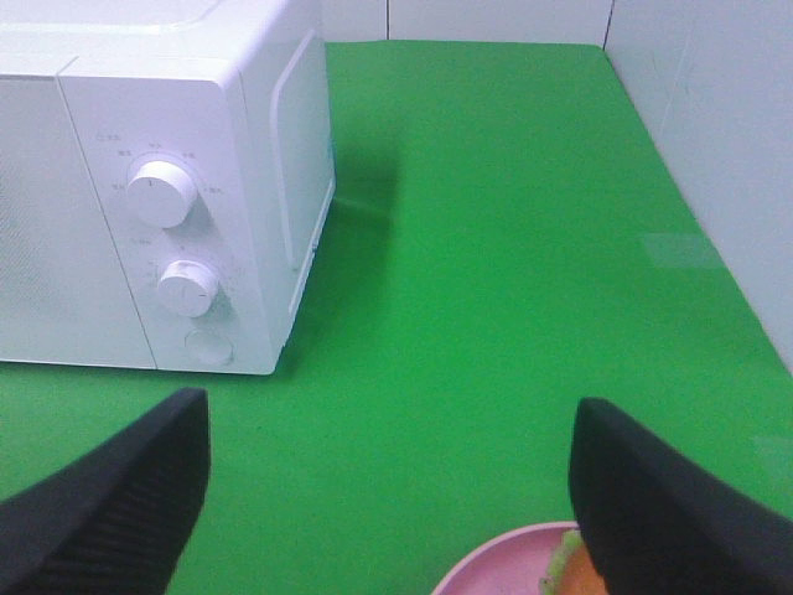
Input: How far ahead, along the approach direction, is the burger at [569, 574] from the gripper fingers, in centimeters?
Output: Around 12.5 cm to go.
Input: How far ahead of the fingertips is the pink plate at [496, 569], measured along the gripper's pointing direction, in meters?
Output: Around 0.172 m to go.
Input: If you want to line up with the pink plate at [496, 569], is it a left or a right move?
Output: Right!
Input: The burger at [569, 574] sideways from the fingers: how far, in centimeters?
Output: 8.4 cm right, roughly.
